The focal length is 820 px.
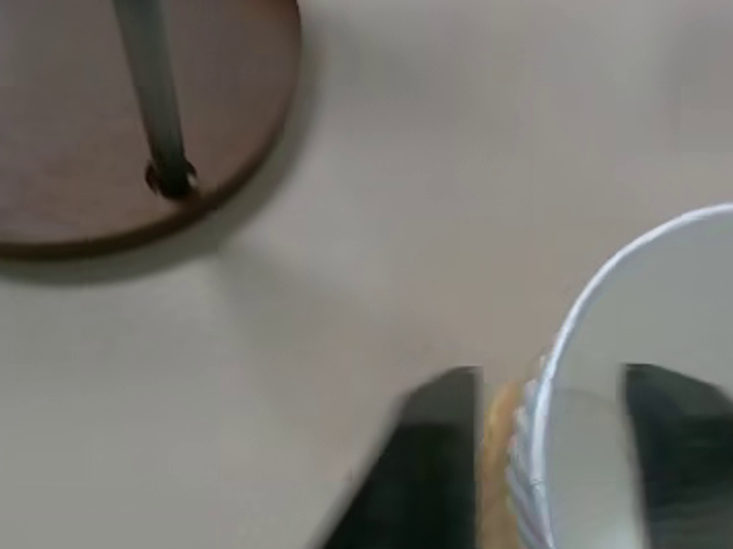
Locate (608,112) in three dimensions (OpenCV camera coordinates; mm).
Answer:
(65, -44, 216)

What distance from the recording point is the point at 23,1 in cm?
19.0

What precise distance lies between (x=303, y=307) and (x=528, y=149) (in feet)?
0.24

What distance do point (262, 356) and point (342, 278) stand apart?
0.03m

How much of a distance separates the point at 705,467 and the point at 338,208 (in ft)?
0.44

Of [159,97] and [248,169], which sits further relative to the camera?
[248,169]

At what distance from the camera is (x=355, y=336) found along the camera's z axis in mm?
185

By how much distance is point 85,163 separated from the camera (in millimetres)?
181

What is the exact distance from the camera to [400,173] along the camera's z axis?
7.88 inches

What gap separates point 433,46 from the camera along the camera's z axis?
0.21m

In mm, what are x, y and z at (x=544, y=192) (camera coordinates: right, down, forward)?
(45, -21, 205)

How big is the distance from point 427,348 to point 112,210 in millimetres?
74

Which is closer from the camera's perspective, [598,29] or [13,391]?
[13,391]

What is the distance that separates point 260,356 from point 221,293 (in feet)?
0.05

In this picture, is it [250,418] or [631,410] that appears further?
[250,418]

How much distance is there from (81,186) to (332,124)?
0.06m

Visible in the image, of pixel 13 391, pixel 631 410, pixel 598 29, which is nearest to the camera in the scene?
pixel 631 410

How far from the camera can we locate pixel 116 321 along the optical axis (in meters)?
0.18

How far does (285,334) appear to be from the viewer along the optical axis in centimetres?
18.3

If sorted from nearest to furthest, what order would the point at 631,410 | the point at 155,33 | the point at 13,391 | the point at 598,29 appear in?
1. the point at 631,410
2. the point at 155,33
3. the point at 13,391
4. the point at 598,29

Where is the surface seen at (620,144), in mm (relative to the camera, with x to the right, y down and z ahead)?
(68, -35, 213)

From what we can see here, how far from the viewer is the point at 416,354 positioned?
0.609 feet

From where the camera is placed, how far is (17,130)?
0.18 meters
